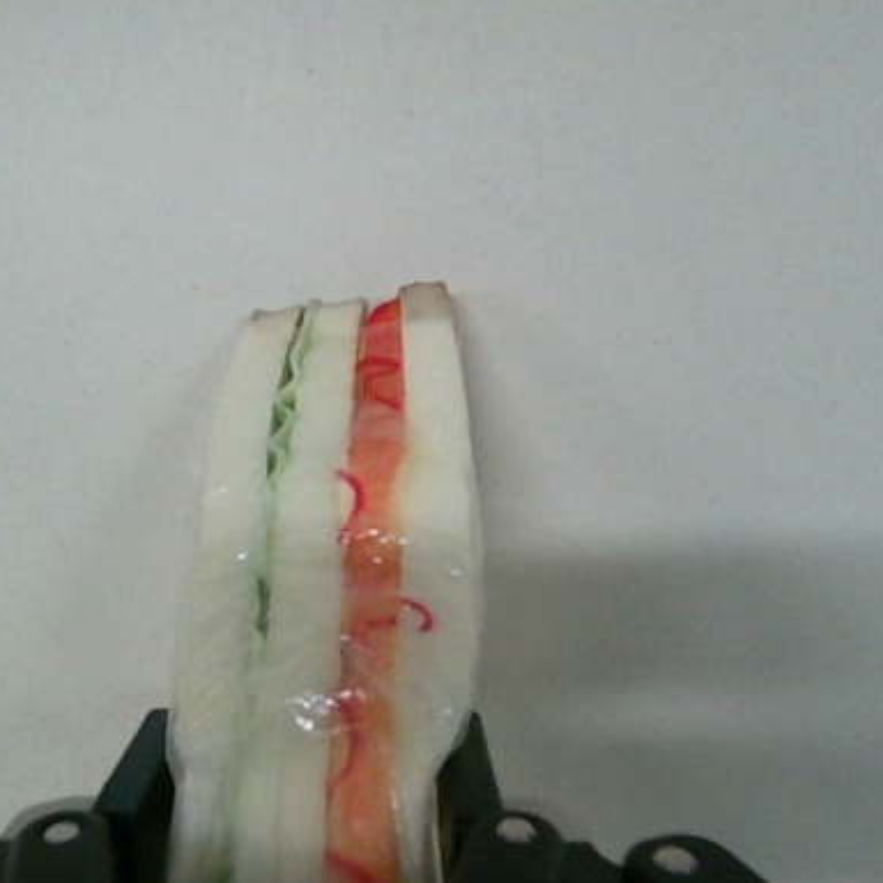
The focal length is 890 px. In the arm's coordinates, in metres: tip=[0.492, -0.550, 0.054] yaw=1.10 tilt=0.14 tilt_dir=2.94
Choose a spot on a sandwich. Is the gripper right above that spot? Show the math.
Sandwich: at (329, 663)
Where the gripper would land: (317, 752)
Offset right in the image: about 0.005 m
Offset up in the image: about 0.024 m
Image right, in the arm's axes = (cos(yaw), sin(yaw)) = (cos(1.10), sin(1.10)) = (0.454, 0.891)
Image up, in the arm's axes = (-sin(yaw), cos(yaw)) = (-0.891, 0.454)
Move = offset right * image right + offset up * image up = 0.005 * (0.454, 0.891) + 0.024 * (-0.891, 0.454) = (-0.019, 0.015) m
Goal = tip + move = (0.492, -0.550) + (-0.019, 0.015) = (0.473, -0.535) m
Length of the move = sqrt((-0.019)^2 + 0.015^2) = 0.024 m
Lined up (within 0.02 m)? 0.024 >= 0.02, so no
